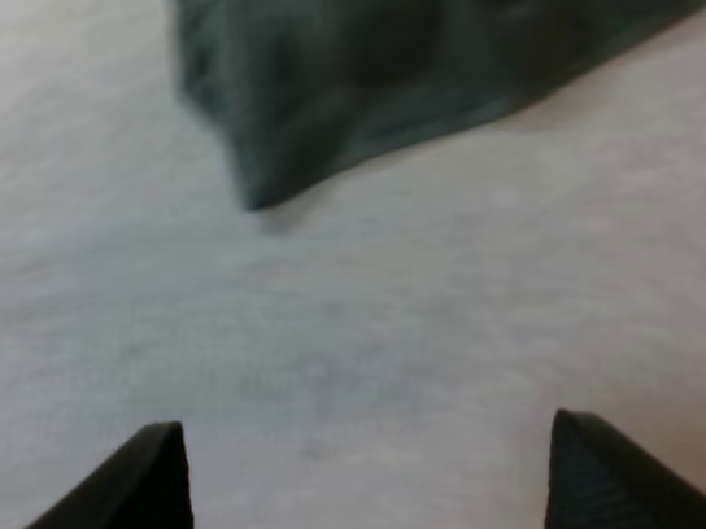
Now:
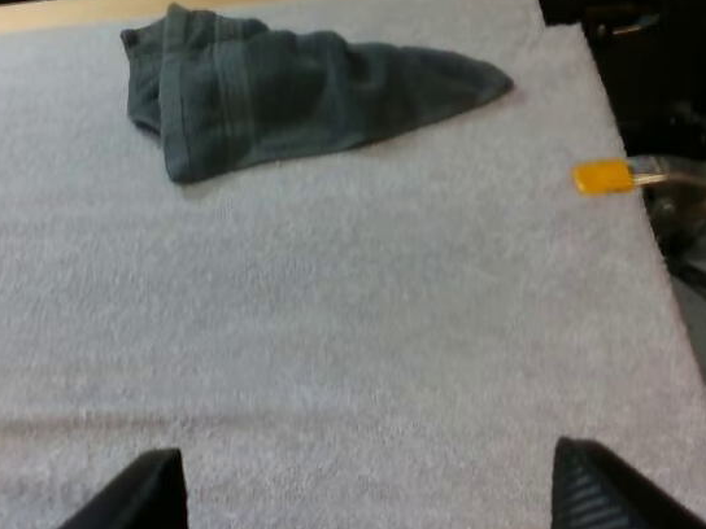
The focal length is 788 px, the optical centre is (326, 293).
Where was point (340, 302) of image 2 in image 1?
[510, 408]
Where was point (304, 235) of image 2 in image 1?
[439, 283]
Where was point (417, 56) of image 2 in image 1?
out of view
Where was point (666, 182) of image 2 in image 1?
out of view
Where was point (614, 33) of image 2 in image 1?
out of view
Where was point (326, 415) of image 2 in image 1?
out of view
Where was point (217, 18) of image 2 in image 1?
out of view
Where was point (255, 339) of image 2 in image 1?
[394, 475]
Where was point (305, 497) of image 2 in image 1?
out of view
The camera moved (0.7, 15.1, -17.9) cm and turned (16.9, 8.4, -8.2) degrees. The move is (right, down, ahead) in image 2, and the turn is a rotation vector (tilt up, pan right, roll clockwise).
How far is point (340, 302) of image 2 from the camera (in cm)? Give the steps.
Match in image 1: (510, 408)
Lens distortion: small
With the camera's turn undone = (510, 408) rotated by (-16.9, -8.4, 8.2) degrees = (366, 677)
Disparity in y = 677 − 302 = 375 px
Pixels from centre = 677 − 293 = 384 px
Depth = (focal length × move down − pixels from centre × move ahead) / disparity = (788 × 15.1 − 384 × (-17.9)) / 375 = (11898.8 − (-6873.6)) / 375 = 18772.4 / 375 = 50.1 cm
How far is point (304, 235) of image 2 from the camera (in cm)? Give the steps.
Match in image 1: (439, 283)
Lens distortion: small
With the camera's turn undone = (439, 283) rotated by (-16.9, -8.4, 8.2) degrees = (308, 529)
Disparity in y = 529 − 235 = 294 px
Pixels from centre = 529 − 293 = 236 px
Depth = (focal length × move down − pixels from centre × move ahead) / disparity = (788 × 15.1 − 236 × (-17.9)) / 294 = (11898.8 − (-4224.4)) / 294 = 16123.2 / 294 = 54.8 cm
